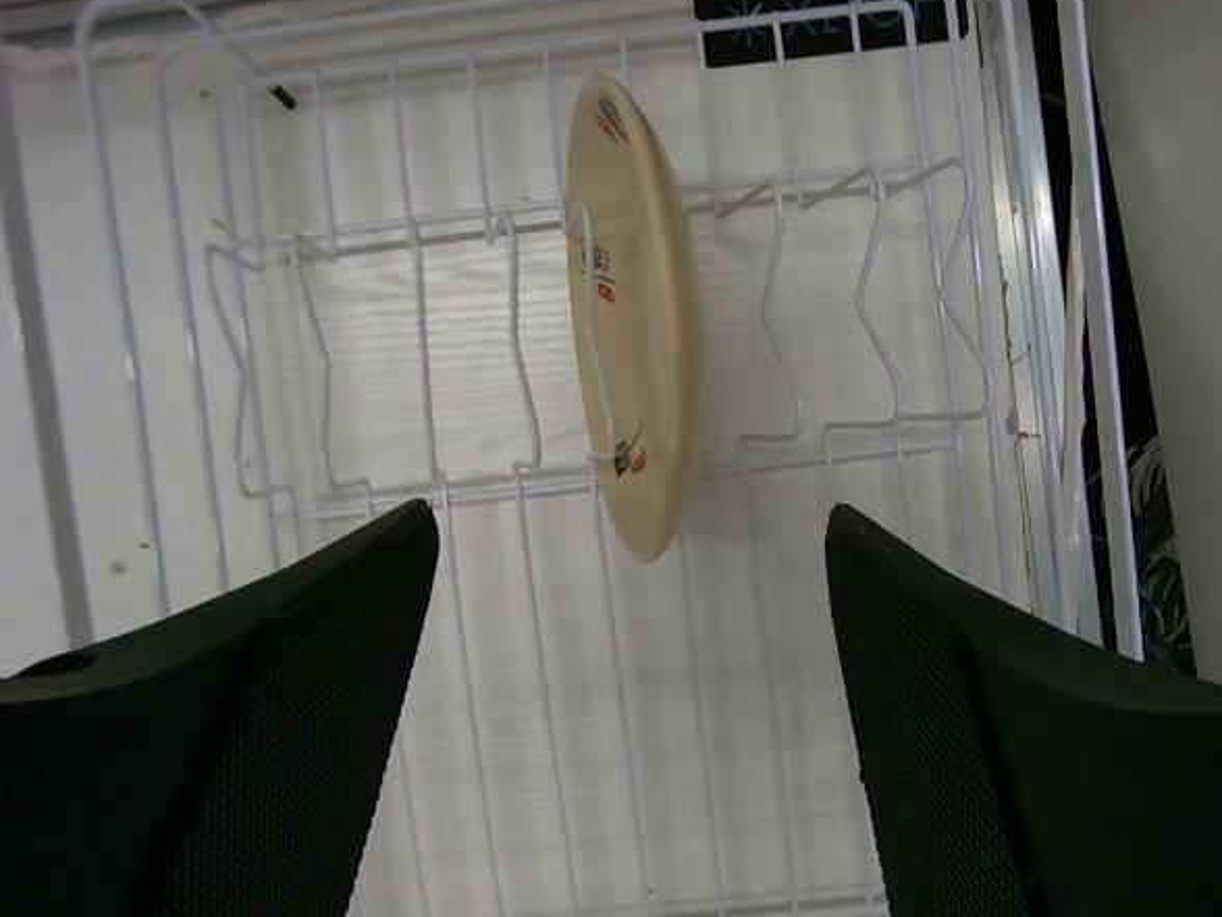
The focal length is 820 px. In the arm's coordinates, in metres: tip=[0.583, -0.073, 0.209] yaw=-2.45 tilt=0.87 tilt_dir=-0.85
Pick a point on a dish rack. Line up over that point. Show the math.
Dish rack: at (329, 215)
Spot straight below the gripper: (650, 488)
Offset right in the picture: about -0.141 m
Offset up in the picture: about 0.101 m
Picture right, in the arm's axes = (cos(yaw), sin(yaw)) = (cos(-2.45), sin(-2.45)) = (-0.770, -0.638)
Picture up, in the arm's axes = (-sin(yaw), cos(yaw)) = (0.638, -0.770)
Move = offset right * picture right + offset up * picture up = -0.141 * (-0.770, -0.638) + 0.101 * (0.638, -0.770) = (0.173, 0.012) m
Goal = tip + move = (0.583, -0.073) + (0.173, 0.012) = (0.756, -0.061) m
Distance to move = sqrt(0.173^2 + 0.012^2) = 0.173 m
Lined up before the move (within 0.02 m)? 0.173 >= 0.02, so no
